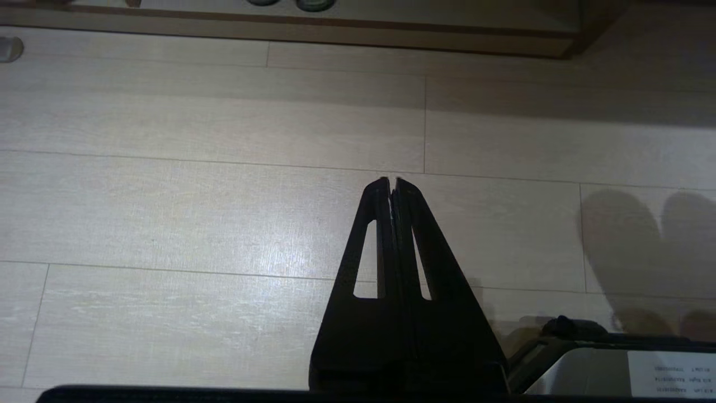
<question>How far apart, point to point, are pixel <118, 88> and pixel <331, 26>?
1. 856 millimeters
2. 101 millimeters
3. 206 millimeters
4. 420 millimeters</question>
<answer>4.</answer>
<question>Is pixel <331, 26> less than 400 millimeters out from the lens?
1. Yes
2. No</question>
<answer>2.</answer>
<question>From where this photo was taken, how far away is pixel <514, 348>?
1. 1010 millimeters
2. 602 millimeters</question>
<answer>2.</answer>
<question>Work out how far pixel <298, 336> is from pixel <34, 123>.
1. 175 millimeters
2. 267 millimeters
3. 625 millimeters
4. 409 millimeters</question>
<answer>3.</answer>
